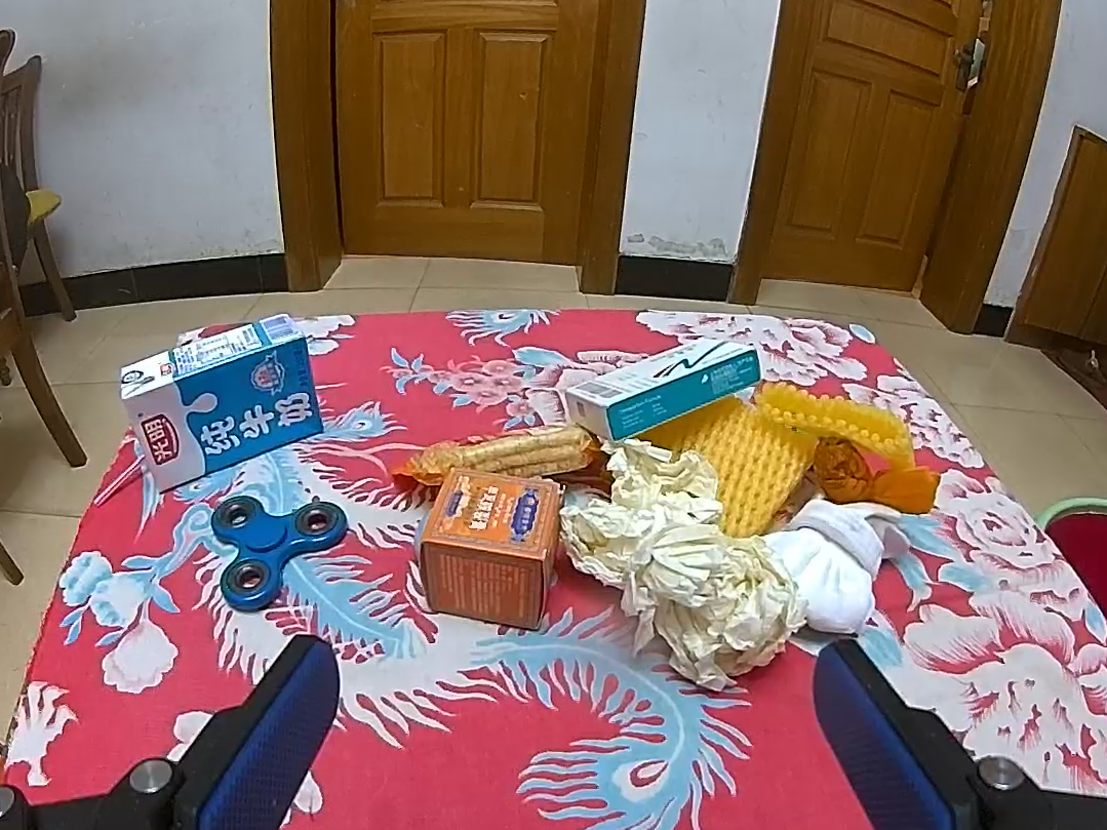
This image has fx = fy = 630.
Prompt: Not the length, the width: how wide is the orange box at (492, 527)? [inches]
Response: 2.0 inches

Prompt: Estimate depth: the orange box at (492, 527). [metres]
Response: 0.238 metres

